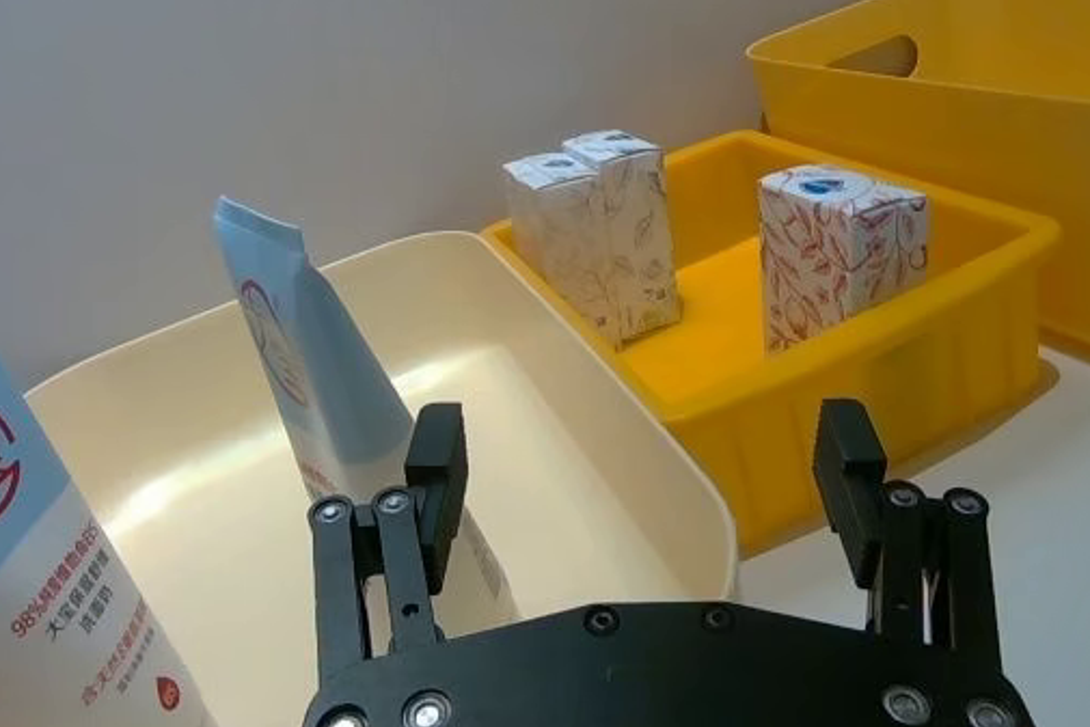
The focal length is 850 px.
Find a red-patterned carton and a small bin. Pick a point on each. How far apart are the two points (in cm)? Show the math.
Red-patterned carton: at (842, 234), depth ≈ 29.8 cm
Small bin: at (944, 354), depth ≈ 31.1 cm
Offset in the image plane ≈ 6.0 cm
Depth offset = 31.1 - 29.8 = 1.3 cm
Distance = sqrt(offset in the image plane^2 + depth offset^2) = sqrt(6.0^2 + 1.3^2) = 6.1 cm
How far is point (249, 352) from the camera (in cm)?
45.3
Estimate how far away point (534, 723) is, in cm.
10.9
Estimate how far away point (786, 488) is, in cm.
30.3
